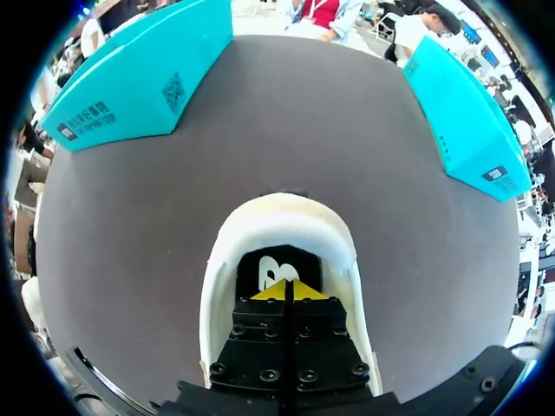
What distance is the insole at (275, 268) from the camera at (inches)? Just the number.
Answer: 4.6
Determine whether the point at (277, 181) is positioned at a distance of less than 5 inches from the camera. Yes or no?
Answer: no
For the log: distance between the insole at (275, 268) and the point at (179, 238) (inches)? Just the number.
Answer: 4.3
Which one is less deep in the scene, the point at (380, 185) or the point at (179, 238)?
Answer: point at (179, 238)
What's the z-distance of the point at (266, 275) from the camera (inches)? Just the number.
Answer: 4.6
Need to know if the point at (355, 289) is further from the camera than the point at (150, 107). Yes or no?
Answer: no
Estimate the distance from the camera to the point at (158, 341). Use inches. Just the number.
Answer: 4.9
Not the pixel distance, the real one: how far is the point at (277, 181) from the point at (266, 275) (inches)? Just the number.
Answer: 3.9
